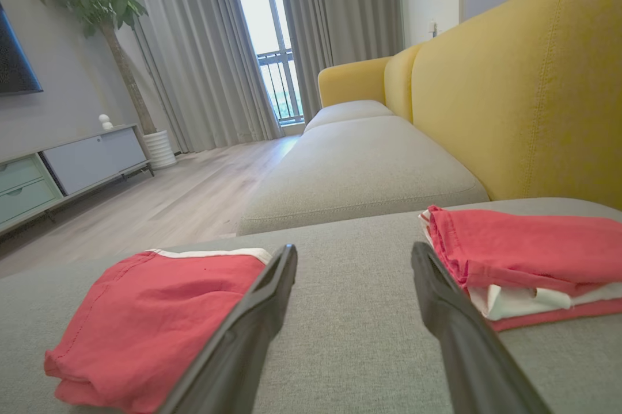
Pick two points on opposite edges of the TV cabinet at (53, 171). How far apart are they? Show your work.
Actual span ≈ 36.4 cm
Edge pixels: (44, 148), (66, 202)
Span in pixels = sqrt((66 - 44)^2 + (202 - 148)^2) = 58 px
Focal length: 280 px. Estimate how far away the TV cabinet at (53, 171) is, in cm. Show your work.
Distance = focal length * actual span / span in pixels = 280 * 36.4 / 58 = 175.7 cm
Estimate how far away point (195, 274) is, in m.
0.248
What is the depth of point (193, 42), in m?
3.160
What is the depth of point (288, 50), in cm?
334.4
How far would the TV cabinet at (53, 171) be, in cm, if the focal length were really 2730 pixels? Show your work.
Distance = focal length * actual span / span in pixels = 2730 * 36.4 / 58 = 1713.3 cm
